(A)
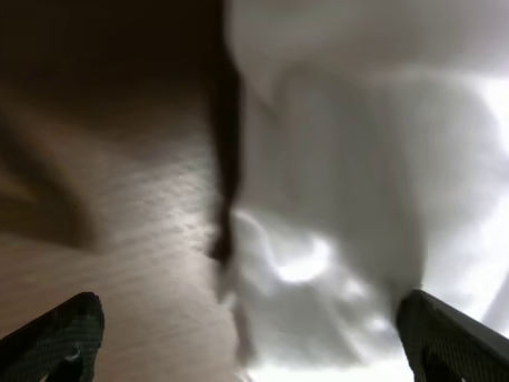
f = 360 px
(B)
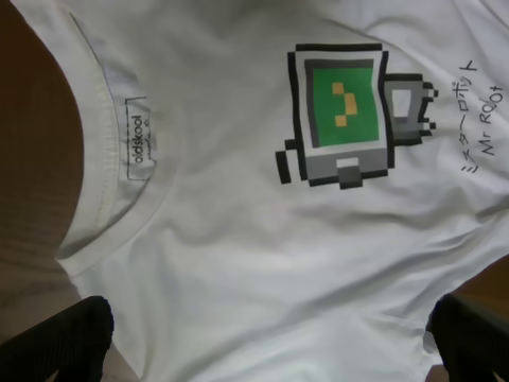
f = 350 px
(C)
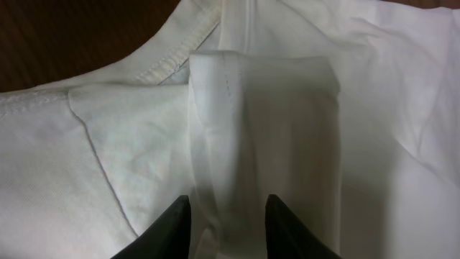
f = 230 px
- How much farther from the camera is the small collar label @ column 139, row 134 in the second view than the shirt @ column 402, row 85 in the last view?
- 7.8 centimeters
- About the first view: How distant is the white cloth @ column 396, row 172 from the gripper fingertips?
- 5.5 centimeters
